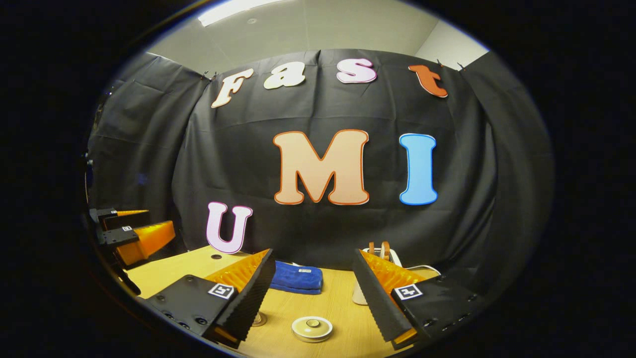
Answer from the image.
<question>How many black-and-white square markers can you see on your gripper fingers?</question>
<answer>Two</answer>
<question>Check which of the spot at pixel <310, 265> and the spot at pixel <396, 145> is farther from the camera.</question>
<answer>the spot at pixel <310, 265></answer>
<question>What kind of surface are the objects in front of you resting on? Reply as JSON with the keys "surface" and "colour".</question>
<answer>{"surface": "table", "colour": "light wood"}</answer>
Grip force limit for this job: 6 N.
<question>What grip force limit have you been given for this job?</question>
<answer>6 N</answer>
<question>Where along the depth axis is the folded blue cloth @ <297, 277>, counting from the camera in cm?</question>
<answer>about 49.1 centimetres</answer>
<question>Let me check the distance from the folded blue cloth @ <297, 277> to the spot at pixel <223, 223>. Report lengths in cm.</question>
<answer>about 51.6 centimetres</answer>
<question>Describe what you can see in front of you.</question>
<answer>A light wooden table stands in front of a black curtain decorated with large colourful letters. On the table are a blue cloth and a round, pale lid-like object, along with a few other items. Two dark gripper fingers with orange parts and small black-and-white markers reach in from the bottom of the view.</answer>
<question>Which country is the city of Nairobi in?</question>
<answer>Kenya</answer>
